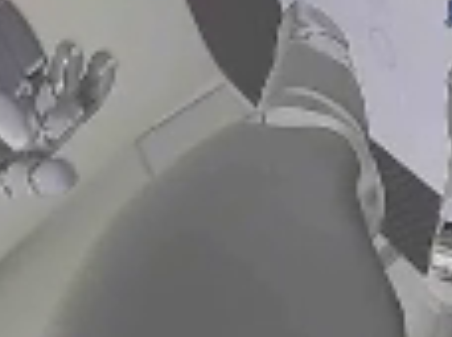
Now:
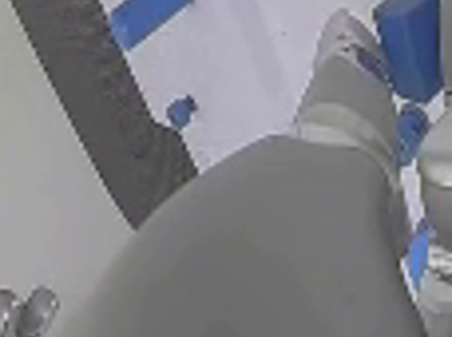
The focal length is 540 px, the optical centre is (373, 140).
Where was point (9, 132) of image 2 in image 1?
out of view
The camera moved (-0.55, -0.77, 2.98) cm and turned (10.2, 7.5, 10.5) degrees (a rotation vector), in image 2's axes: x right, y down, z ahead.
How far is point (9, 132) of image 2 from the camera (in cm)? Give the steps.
In image 1: out of view, so can't triangulate
Depth by eye ≈ 127.1 cm
